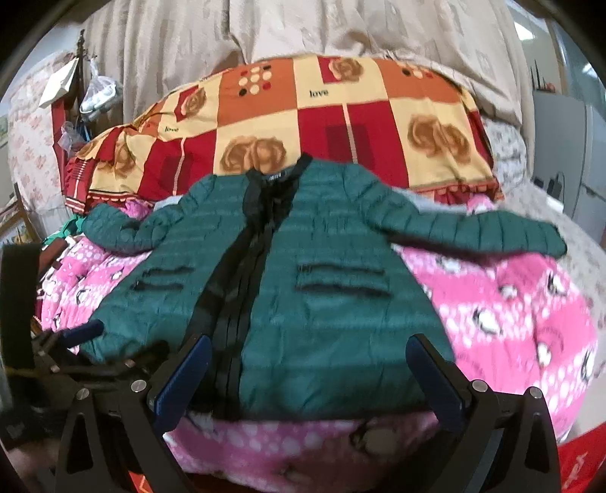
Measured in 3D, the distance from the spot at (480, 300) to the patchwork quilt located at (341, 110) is 58.0 cm.
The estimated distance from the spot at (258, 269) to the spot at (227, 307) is 7.3 cm.
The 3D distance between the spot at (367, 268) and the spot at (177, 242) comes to 34.8 cm.
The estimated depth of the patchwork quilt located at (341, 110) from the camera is 54.0 cm.
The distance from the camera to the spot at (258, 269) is 30.8 cm.
